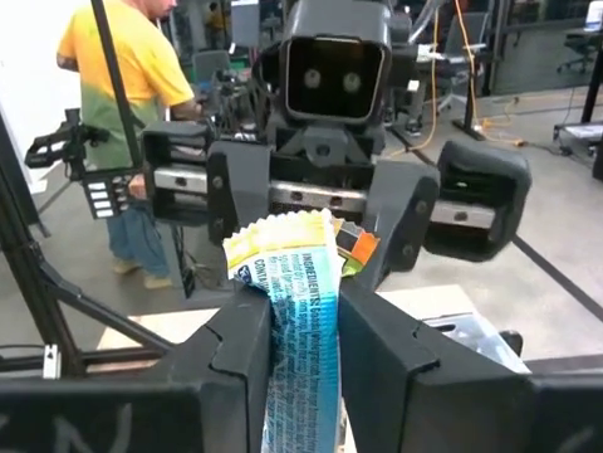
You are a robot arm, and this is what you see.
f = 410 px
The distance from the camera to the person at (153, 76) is 1.608 meters.
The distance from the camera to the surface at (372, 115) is 0.195 meters.
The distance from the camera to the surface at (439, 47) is 4.507 meters.
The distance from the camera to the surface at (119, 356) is 0.749 meters.
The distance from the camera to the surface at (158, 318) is 0.869 meters.
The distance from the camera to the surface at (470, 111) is 4.829 meters.
